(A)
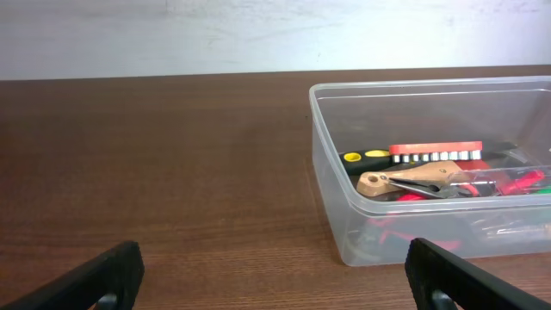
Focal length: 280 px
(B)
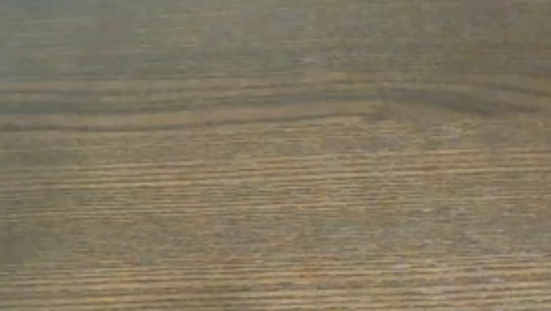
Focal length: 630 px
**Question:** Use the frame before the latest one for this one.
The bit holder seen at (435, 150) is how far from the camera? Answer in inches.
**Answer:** Its depth is about 13.1 inches.

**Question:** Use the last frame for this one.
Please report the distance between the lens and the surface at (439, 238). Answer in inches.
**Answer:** Close to 9.1 inches.

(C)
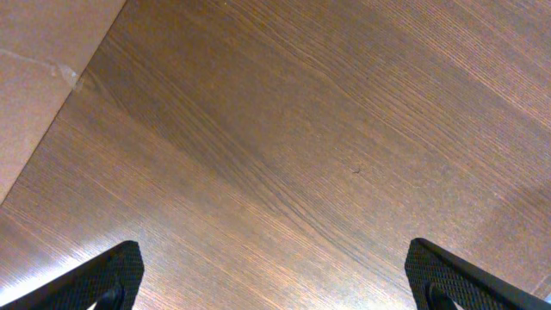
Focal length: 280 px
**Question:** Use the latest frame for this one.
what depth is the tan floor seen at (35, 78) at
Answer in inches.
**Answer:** Looks like 13.8 inches.

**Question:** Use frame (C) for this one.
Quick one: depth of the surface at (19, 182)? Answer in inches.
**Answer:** 14.1 inches, roughly.

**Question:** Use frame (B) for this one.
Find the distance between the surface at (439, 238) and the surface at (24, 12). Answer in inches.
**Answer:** approx 8.3 inches

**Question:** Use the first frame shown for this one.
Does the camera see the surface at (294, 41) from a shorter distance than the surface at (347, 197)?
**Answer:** no

